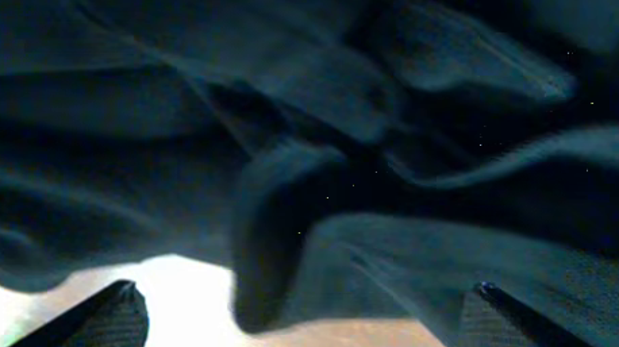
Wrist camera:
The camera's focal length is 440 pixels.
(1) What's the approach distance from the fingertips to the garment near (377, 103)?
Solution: 3.7 cm
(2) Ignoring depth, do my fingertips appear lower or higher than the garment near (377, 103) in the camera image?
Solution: lower
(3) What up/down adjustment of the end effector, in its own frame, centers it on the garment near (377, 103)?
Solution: 3.3 cm up
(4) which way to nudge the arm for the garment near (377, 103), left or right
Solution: right
